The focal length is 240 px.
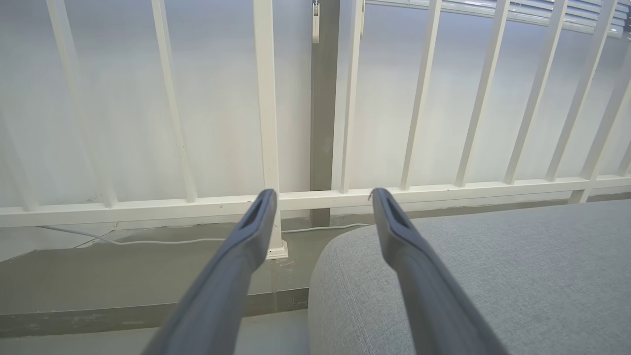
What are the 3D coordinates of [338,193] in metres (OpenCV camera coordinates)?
(0.072, 0.045, 0.680)

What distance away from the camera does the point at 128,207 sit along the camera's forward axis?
23.08 inches

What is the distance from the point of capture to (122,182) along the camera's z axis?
79.9 cm

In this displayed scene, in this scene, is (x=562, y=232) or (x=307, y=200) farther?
(x=307, y=200)

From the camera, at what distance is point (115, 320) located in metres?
0.537

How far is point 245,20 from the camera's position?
2.240 ft

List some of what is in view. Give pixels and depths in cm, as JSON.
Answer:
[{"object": "seat", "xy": [493, 276], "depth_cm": 27.0}]

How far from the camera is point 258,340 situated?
543mm

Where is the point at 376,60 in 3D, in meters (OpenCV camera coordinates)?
(0.211, -0.387, 0.790)

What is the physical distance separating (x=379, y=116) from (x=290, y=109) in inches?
12.59

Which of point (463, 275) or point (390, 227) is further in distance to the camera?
point (463, 275)

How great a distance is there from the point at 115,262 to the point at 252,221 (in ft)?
2.670

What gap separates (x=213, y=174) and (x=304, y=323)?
55.5 centimetres

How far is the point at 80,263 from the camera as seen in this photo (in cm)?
65.5

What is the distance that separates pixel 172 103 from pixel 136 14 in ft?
1.169

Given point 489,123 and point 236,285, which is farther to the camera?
point 489,123

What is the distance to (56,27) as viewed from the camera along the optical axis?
431mm

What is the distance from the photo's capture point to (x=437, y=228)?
1.210 ft
